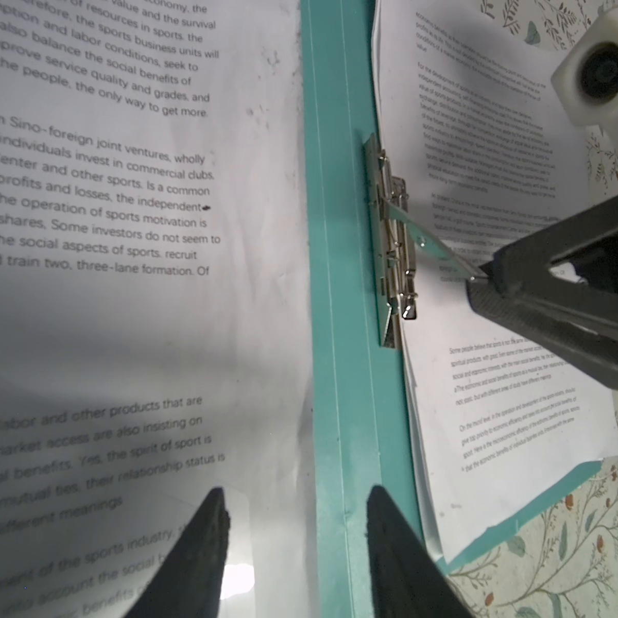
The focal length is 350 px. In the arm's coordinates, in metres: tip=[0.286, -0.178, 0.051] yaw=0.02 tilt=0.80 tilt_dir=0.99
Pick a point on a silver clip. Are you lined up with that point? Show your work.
Silver clip: pixel (394, 241)
Where the gripper would land if lowered vertically: (241, 476)
Error right in the image: about 0.072 m
Error up in the image: about 0.092 m
Image right, in the arm's axes = (cos(yaw), sin(yaw)) = (cos(0.02), sin(0.02)) = (1.000, 0.020)
Image up, in the arm's axes = (-sin(yaw), cos(yaw)) = (-0.020, 1.000)
Move = error right * image right + error up * image up = 0.072 * (1.000, 0.020) + 0.092 * (-0.020, 1.000) = (0.070, 0.093) m
New position = tip + move = (0.286, -0.178) + (0.070, 0.093) = (0.356, -0.085) m
Distance to move = sqrt(0.070^2 + 0.093^2) = 0.116 m
Lined up (within 0.02 m)? 0.116 >= 0.02, so no
